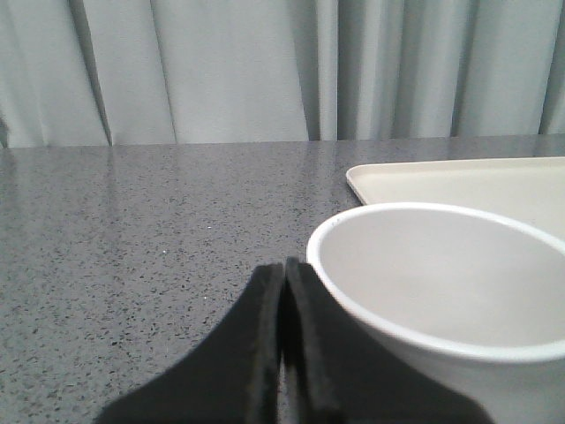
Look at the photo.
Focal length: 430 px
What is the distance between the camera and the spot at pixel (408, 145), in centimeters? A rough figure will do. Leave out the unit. 60
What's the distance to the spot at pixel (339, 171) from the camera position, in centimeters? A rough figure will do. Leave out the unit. 49
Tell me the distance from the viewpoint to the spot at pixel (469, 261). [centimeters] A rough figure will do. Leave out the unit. 18
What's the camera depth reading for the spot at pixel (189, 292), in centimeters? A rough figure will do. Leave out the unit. 27
